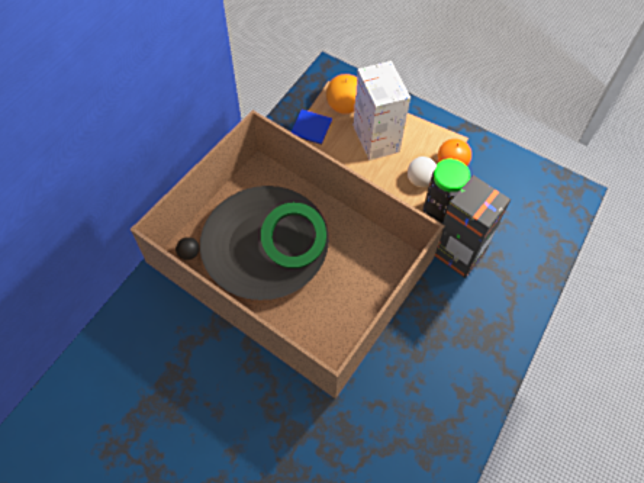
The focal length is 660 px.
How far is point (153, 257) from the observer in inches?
43.78

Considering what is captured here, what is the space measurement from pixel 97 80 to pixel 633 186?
6.244 ft

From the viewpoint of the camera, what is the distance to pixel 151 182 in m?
1.615

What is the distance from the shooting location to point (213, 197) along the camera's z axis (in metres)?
1.227

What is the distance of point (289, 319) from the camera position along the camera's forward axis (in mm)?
1121

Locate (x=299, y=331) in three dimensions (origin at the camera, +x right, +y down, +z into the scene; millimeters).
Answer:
(-35, 146, 1112)

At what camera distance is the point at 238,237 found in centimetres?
118.6

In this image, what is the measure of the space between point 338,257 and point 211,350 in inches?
10.36

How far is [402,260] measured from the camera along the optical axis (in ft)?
3.841

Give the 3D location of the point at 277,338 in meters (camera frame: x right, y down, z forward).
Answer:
(-0.064, 0.142, 1.005)

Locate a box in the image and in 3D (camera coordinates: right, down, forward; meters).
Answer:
(470, 225), at (0.233, -0.025, 1.020)

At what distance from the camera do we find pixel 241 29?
267.3 cm

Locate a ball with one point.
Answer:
(421, 171)

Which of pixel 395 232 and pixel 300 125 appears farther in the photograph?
pixel 300 125

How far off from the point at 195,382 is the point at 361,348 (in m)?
0.272

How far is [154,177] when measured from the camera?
1.617 m

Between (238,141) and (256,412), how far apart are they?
463mm
